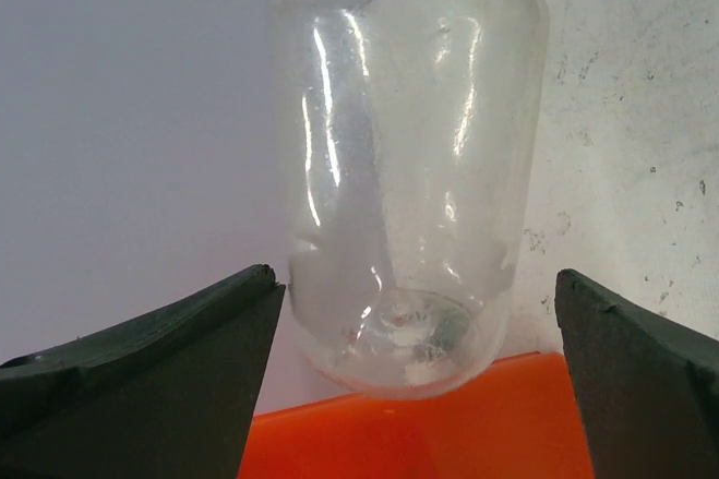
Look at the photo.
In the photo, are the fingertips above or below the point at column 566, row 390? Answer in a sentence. In the photo, the fingertips are above the point at column 566, row 390.
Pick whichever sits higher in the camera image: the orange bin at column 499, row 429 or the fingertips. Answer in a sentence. In the camera image, the fingertips appear higher than the orange bin at column 499, row 429.
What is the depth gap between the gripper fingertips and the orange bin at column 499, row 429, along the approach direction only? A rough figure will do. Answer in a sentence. For the fingertips to be even with the orange bin at column 499, row 429, the arm must advance 4 centimetres.
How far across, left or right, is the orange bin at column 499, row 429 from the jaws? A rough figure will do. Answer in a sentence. The left/right displacement of the orange bin at column 499, row 429 relative to the tool tip is 7 centimetres to the right.
